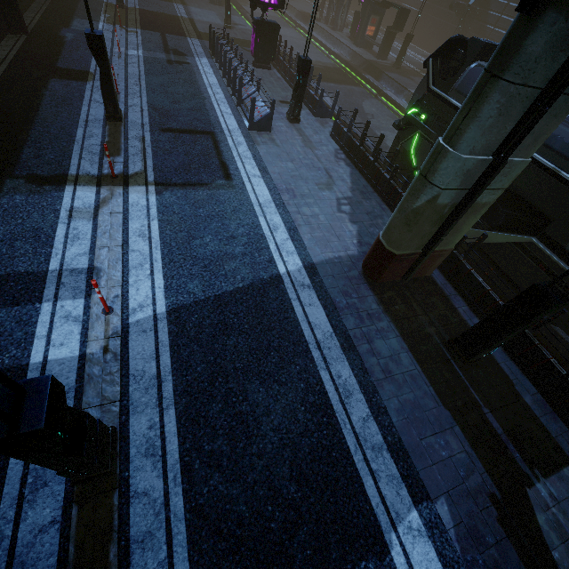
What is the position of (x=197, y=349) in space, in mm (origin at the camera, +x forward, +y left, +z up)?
(5652, 1722, -1298)

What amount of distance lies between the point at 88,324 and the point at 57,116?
29.3 feet

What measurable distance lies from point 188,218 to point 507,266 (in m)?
9.36

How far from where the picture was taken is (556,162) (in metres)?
7.02

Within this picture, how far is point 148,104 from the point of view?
11812 millimetres

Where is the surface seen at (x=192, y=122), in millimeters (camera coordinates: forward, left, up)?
(11609, 3755, 6621)

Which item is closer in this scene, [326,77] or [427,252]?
[427,252]

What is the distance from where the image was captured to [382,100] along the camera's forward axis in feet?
72.6

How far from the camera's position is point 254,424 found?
197 inches

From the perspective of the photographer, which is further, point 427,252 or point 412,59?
point 412,59

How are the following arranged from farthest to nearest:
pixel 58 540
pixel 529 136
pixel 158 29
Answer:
pixel 158 29
pixel 529 136
pixel 58 540

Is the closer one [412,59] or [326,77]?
[326,77]

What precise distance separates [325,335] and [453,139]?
179 inches

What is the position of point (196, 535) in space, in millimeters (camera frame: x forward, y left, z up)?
(3971, 1235, -3505)

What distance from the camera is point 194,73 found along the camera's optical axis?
49.5 feet

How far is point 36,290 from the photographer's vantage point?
5.75 meters

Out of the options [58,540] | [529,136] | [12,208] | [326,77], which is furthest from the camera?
[326,77]

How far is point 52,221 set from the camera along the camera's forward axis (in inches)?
273

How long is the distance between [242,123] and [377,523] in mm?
13893

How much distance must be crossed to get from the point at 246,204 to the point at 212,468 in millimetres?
6979

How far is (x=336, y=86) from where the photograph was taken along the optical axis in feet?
74.2

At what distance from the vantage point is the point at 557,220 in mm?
7078

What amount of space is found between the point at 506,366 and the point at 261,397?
608 centimetres
